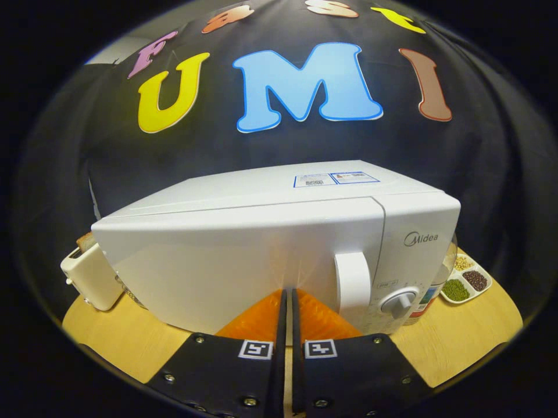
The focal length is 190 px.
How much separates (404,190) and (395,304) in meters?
0.114

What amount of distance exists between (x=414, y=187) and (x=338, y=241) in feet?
0.293

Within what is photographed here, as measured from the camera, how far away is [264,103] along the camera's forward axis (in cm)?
39.0

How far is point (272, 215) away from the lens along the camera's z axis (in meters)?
0.109

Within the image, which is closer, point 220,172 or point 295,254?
point 295,254

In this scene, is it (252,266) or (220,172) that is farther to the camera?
(220,172)

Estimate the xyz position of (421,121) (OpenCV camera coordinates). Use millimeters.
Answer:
(346, -261, 326)

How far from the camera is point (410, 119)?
1.090 ft

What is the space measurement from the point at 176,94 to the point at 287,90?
1.128 feet

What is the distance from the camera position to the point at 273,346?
0.062 meters

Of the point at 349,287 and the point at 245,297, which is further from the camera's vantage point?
the point at 245,297

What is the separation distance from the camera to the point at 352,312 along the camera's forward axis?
0.098 meters

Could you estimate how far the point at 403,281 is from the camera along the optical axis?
118mm

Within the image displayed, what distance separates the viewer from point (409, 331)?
17.2cm

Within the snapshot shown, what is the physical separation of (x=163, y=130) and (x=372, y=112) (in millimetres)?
573

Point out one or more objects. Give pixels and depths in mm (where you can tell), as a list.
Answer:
- round grey knob [399, 302]: 121 mm
- white divided dish [468, 278]
- light wooden table [457, 348]
- door handle [353, 283]: 96 mm
- clear jar [436, 285]
- cream toaster [89, 277]

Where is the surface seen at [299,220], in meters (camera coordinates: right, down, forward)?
(0.011, 0.007, 0.104)

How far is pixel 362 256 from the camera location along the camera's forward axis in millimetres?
105
